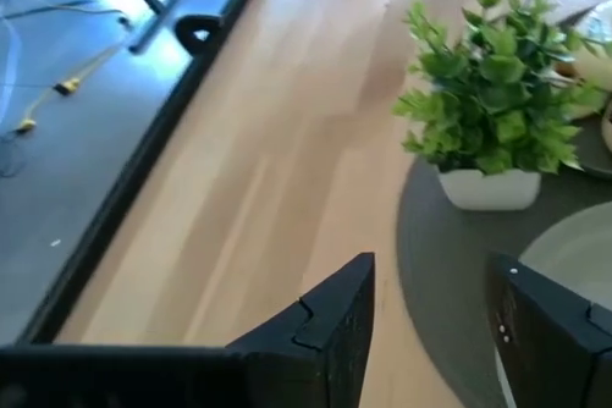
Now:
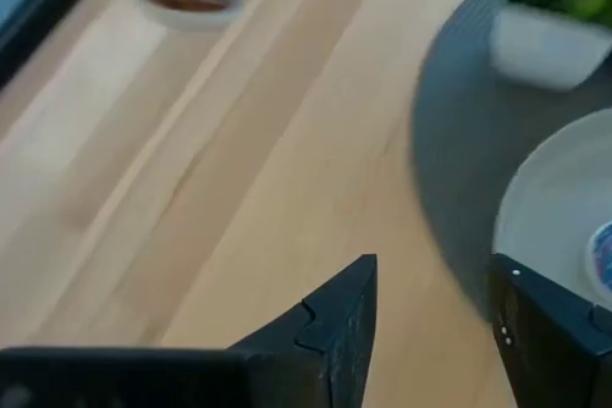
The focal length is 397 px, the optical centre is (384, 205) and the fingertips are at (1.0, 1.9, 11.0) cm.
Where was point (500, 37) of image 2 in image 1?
[447, 189]
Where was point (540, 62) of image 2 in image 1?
[490, 197]
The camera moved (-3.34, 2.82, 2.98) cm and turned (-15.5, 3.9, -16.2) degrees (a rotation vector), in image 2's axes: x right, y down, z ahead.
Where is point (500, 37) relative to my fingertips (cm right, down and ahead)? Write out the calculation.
In image 1: (447, 189)
Lens distortion: small
With the camera's turn undone = (447, 189) rotated by (15.5, -3.9, 16.2) degrees = (439, 95)
Disparity in x = 439 - 500 = -61 px
Pixels from centre = 439 - 384 = 55 px
Depth = (focal length * move right - pixels from centre * move ahead) / disparity = (397 * (-3.34) - 55 * 2.98) / (-61) = (-1325.98 - 163.9) / (-61) = -1489.88 / (-61) = 24.4 cm
Right of the camera = (x - centre x) * depth / focal length = (500 - 384) * 24.4 / 397 = 7.1 cm
Down from the camera = (y - centre y) * depth / focal length = (37 - 205) * 24.4 / 397 = -10.3 cm
From the fingertips = (right, down, depth) - fingertips = (7.1, -10.3, 24.4) - (1.0, 1.9, 11.0) = (6.1, -12.2, 13.4) cm
Between the fingers? no
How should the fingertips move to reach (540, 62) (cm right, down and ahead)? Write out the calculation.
In image 1: (490, 197)
Lens distortion: small
With the camera's turn undone = (490, 197) rotated by (15.5, -3.9, 16.2) degrees = (478, 116)
Disparity in x = 478 - 540 = -62 px
Pixels from centre = 478 - 384 = 94 px
Depth = (focal length * move right - pixels from centre * move ahead) / disparity = (397 * (-3.34) - 94 * 2.98) / (-62) = (-1325.98 - 280.12) / (-62) = -1606.1 / (-62) = 25.9 cm
Right of the camera = (x - centre x) * depth / focal length = (540 - 384) * 25.9 / 397 = 10.2 cm
Down from the camera = (y - centre y) * depth / focal length = (62 - 205) * 25.9 / 397 = -9.3 cm
From the fingertips = (right, down, depth) - fingertips = (10.2, -9.3, 25.9) - (1.0, 1.9, 11.0) = (9.2, -11.2, 14.9) cm
Between the fingers? no
